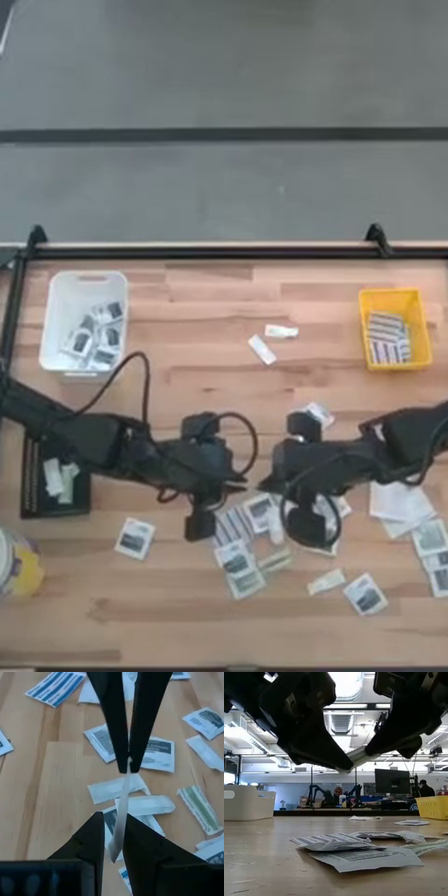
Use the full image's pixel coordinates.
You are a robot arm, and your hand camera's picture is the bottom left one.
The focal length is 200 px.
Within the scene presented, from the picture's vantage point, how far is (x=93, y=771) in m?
0.223

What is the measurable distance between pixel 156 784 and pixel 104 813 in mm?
69

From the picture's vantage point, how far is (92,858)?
61 mm

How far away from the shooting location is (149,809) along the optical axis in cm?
20.5

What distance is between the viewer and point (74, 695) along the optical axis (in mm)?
292

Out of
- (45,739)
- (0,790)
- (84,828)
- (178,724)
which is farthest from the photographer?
(178,724)

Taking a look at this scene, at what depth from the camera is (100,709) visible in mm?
282

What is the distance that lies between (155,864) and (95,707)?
0.260 m

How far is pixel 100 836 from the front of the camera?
7.7 cm

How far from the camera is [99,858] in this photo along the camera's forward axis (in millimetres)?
70

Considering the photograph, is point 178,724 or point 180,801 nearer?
point 180,801

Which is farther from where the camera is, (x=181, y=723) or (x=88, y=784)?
(x=181, y=723)

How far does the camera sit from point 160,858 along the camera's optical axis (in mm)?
62

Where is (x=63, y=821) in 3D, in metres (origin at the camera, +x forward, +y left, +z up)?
(0.187, 0.046, -0.036)

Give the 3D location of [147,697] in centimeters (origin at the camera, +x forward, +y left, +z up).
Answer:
(9.1, -1.6, 3.8)

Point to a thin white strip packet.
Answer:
[119,809]

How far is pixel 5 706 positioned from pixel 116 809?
20.6 cm
